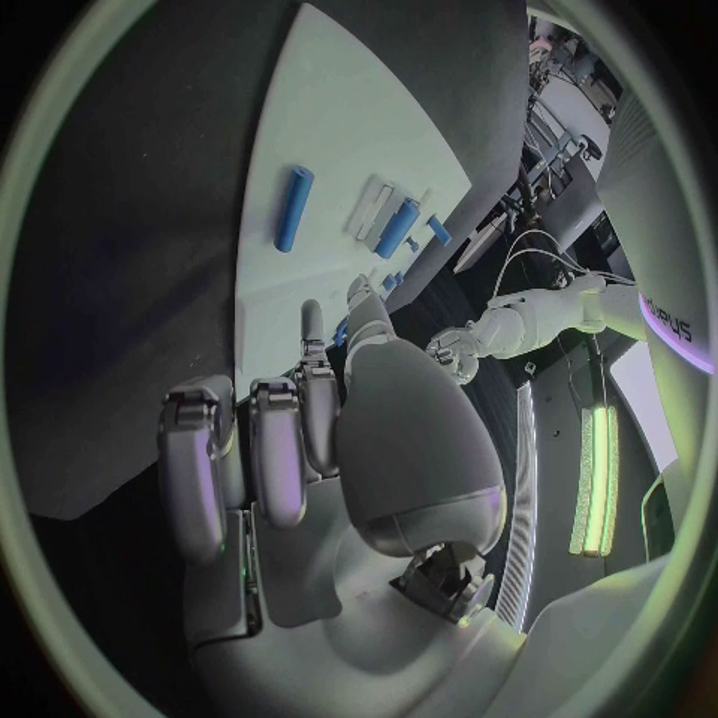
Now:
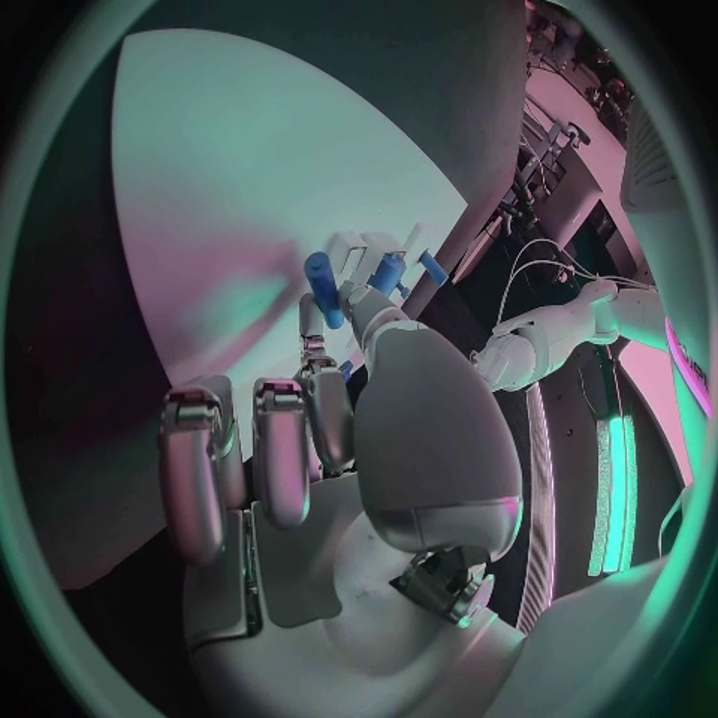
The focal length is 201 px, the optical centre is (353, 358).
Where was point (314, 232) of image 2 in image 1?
[362, 168]
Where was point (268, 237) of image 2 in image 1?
[336, 159]
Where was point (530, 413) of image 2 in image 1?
[519, 412]
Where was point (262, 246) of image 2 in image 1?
[331, 163]
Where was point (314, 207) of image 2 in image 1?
[366, 149]
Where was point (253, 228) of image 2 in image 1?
[330, 148]
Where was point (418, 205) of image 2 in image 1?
[431, 172]
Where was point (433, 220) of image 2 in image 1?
[441, 190]
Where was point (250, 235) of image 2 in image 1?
[327, 153]
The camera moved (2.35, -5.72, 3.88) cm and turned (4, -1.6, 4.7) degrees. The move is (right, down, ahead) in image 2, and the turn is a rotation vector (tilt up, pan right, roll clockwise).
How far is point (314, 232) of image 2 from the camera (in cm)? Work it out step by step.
In image 1: (362, 168)
Lens distortion: too large to triangulate
Depth by eye ~ 10.7 cm
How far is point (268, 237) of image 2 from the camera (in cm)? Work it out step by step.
In image 1: (336, 159)
Lens distortion: too large to triangulate
Depth by eye ~ 8.7 cm
